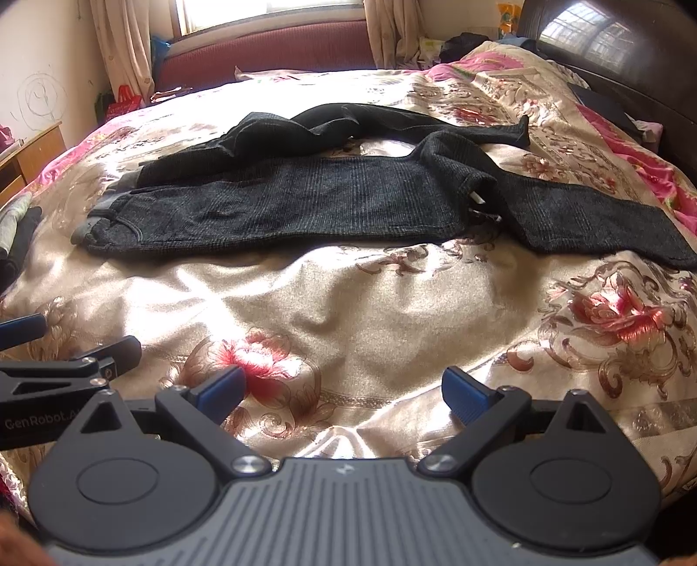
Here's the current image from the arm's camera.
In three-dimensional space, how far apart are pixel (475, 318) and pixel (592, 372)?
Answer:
9.4 centimetres
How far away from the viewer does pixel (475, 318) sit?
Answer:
21.3 centimetres
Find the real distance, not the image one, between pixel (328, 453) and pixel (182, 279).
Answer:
19.5 centimetres
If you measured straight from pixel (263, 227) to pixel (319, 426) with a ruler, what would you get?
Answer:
20.2 centimetres
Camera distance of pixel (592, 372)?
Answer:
13.2 centimetres
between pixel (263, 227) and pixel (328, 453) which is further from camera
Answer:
pixel (263, 227)
